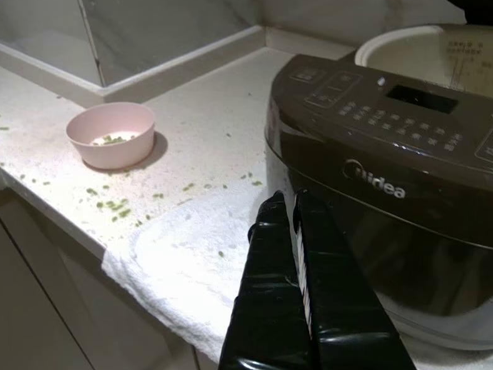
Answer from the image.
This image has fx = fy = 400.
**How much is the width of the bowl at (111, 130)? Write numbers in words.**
Twelve centimetres.

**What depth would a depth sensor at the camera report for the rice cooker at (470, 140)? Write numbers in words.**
Twenty-two centimetres.

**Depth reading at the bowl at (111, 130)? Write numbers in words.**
Fifty-nine centimetres.

